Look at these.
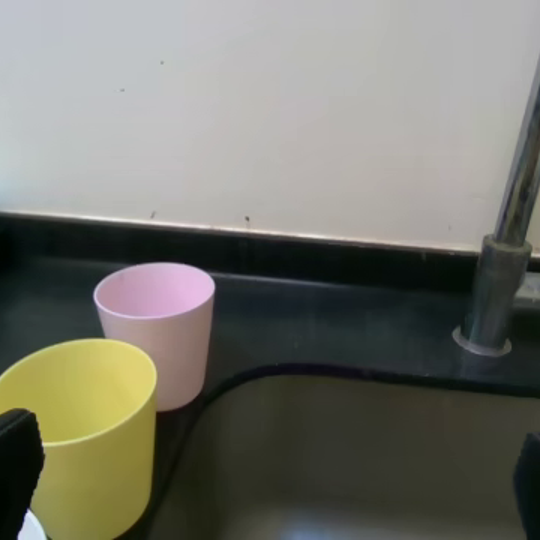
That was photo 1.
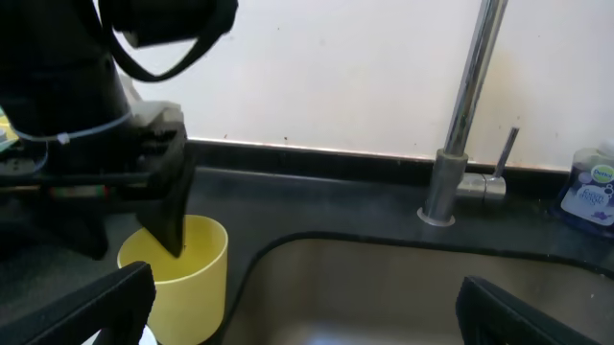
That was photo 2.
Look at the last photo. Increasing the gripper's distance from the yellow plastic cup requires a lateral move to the right.
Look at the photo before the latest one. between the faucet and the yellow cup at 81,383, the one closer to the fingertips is the yellow cup.
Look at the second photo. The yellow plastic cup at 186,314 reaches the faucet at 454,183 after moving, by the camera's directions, 10.1 in to the right, 3.3 in up and 6.2 in forward.
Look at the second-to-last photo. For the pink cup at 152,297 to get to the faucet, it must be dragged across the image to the right.
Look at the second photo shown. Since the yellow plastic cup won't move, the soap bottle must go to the left in the image to meet it.
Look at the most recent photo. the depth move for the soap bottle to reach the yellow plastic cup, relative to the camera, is closer
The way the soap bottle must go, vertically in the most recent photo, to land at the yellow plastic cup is down.
